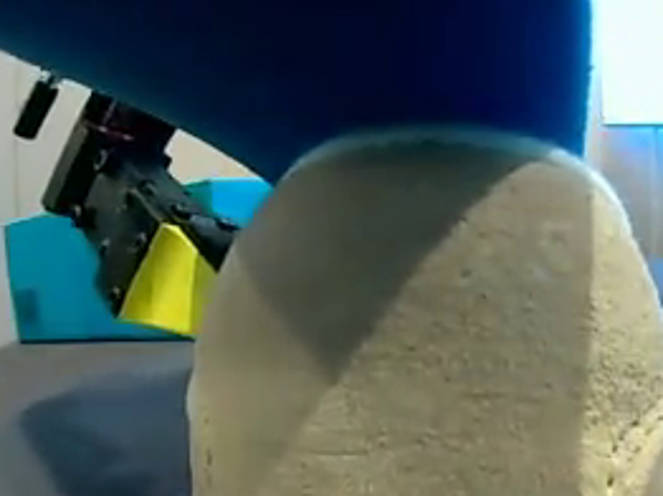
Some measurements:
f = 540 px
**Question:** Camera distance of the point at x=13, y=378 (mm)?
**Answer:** 419

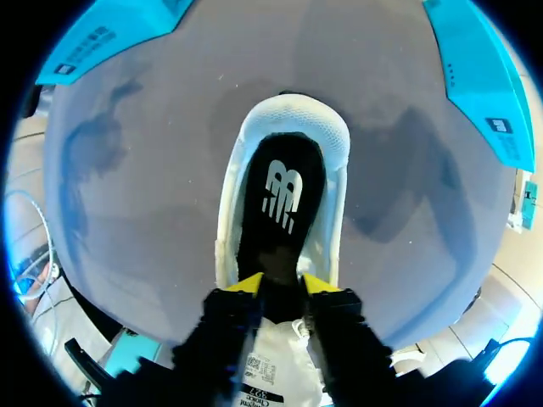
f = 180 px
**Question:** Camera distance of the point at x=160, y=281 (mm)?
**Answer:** 213

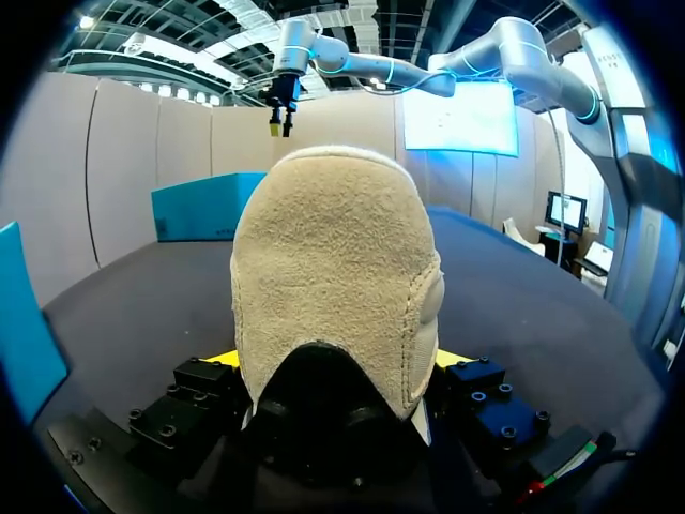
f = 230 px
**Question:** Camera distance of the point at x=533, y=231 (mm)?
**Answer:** 1799

